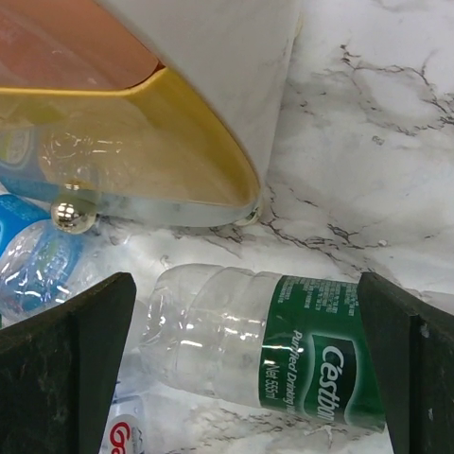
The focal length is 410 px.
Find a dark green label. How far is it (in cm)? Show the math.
Position in the image: (316, 368)
Edges: (319, 419), (337, 282)
Span in pixels = √((337 - 319)² + (419 - 282)²) = 138 px
True span ≈ 6.0 cm
Distance = focal length · true span / span in pixels = 410 · 6.0 / 138 = 17.8 cm
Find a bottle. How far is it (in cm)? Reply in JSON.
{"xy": [252, 340], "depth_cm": 18.2}
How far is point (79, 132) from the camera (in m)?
0.11
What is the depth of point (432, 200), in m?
0.23
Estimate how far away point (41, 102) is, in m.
0.10
